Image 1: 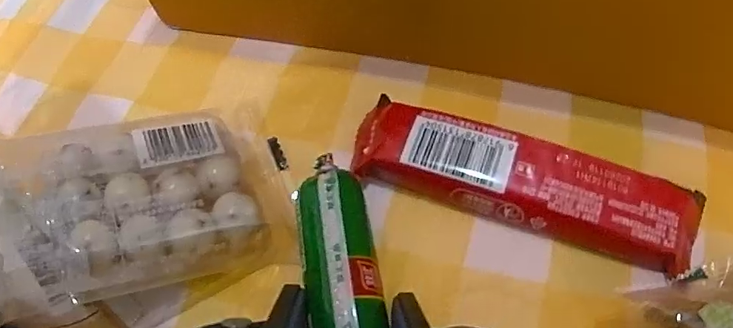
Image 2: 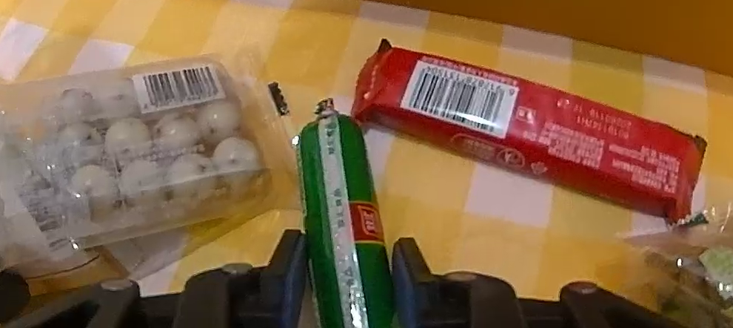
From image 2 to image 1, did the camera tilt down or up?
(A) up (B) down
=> (A) up
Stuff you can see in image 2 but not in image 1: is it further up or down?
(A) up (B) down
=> (B) down
